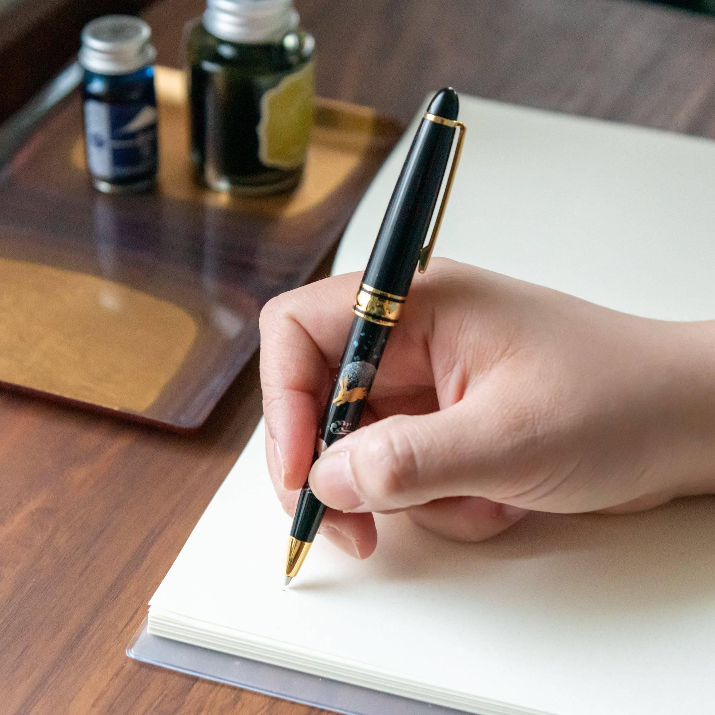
> Give an estimate of the distance between the gold pen clip @ [448, 186] and the pen cap @ [412, 200]. (Unit: cm) A rough figure will do. Return JSON.
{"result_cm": 2}
> Would you say the silver bottle cap @ [116, 45] is behind the gold pen clip @ [448, 186], depth-wise, from the camera's view? Return JSON.
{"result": true}
> Estimate the distance between the camera and the ink bottle @ [119, 103]. (Unit: cm) A rough figure will do. Return JSON.
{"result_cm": 45}
> How far from the silver bottle cap @ [116, 45] is the ink bottle @ [119, 103]? (Unit: cm) A rough figure will do. Return JSON.
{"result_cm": 2}
> Quick one: depth of pixel [196, 236]? (Unit: cm) A rough figure will do. Return JSON.
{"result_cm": 46}
> How far from the camera would you say the pen barrel @ [341, 409] is? (Unit: cm) A rough figure will do. Return JSON.
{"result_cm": 33}
> Estimate depth: the pen cap @ [412, 200]. (Unit: cm) A rough figure will do. Return JSON.
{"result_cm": 32}
> How far is the black lacquered pen @ [385, 291] from me, looking through this camera? (Unit: cm) A rough figure will do. Return JSON.
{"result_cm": 32}
